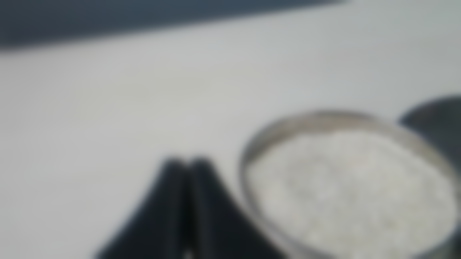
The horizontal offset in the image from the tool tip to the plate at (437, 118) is 9.3 in right.
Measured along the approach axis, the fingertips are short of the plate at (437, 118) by 10.3 in.
